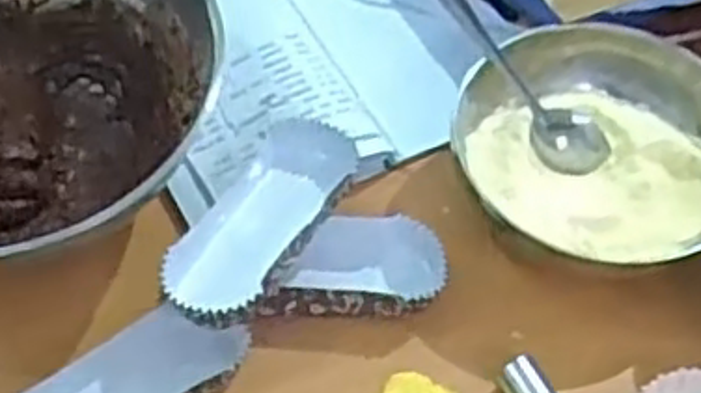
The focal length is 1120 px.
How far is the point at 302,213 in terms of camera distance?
0.64 metres

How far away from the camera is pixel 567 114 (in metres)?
0.71

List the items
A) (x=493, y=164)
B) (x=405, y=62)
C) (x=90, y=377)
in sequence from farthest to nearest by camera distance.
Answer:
(x=405, y=62) > (x=493, y=164) > (x=90, y=377)

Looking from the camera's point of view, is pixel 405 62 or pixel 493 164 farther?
pixel 405 62

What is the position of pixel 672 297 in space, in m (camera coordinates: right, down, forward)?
(0.185, 0.059, 0.667)

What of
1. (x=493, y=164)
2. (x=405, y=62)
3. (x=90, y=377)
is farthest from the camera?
(x=405, y=62)

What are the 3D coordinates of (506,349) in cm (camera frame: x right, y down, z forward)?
(8.9, 8.9, 65.5)

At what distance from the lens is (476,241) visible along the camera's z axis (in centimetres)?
69.1

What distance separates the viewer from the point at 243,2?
30.69 inches

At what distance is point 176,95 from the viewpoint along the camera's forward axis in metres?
0.70

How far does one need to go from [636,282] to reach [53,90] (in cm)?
39.2

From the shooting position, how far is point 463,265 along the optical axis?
2.232 ft

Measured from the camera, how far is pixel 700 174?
69.8cm

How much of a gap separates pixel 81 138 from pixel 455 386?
28.9 cm

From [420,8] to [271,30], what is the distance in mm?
109

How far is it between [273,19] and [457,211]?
0.19 m

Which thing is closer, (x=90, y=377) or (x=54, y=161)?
(x=90, y=377)

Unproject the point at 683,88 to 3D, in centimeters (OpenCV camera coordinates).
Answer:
(20.1, -6.5, 70.9)

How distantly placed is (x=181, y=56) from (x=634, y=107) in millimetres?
279

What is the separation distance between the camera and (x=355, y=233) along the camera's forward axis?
2.231 feet

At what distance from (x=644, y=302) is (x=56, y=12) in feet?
1.37

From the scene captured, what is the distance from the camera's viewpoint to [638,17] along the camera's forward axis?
28.73 inches
